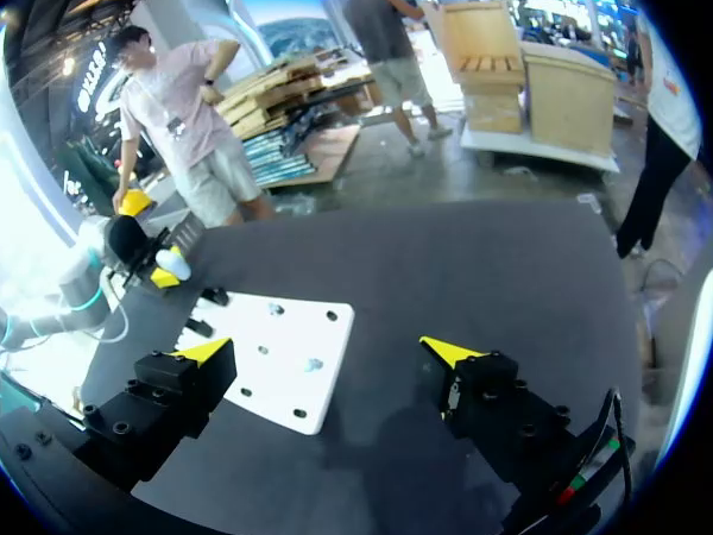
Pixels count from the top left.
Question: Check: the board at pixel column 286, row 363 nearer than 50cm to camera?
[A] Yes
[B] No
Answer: A

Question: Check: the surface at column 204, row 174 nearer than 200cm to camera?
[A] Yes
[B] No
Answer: A

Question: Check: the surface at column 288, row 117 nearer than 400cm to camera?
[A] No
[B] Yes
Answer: B

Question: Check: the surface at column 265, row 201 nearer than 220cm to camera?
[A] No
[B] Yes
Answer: B

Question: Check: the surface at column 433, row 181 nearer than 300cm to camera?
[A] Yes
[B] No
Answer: A

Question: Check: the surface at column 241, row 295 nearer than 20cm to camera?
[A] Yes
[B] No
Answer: B

